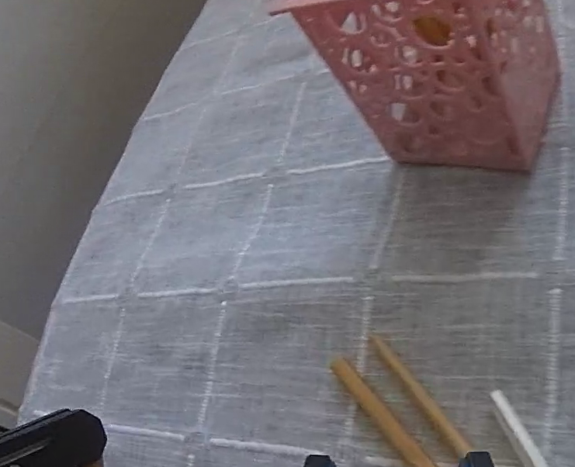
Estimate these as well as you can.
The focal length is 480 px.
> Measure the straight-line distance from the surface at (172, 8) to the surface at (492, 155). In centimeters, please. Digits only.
59.0
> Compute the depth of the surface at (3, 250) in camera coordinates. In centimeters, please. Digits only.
50.8
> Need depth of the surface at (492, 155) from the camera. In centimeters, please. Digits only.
20.0
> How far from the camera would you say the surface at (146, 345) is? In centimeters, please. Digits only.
26.2
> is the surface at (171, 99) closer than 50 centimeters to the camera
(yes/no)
Yes.
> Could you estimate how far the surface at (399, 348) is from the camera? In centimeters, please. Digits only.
19.0
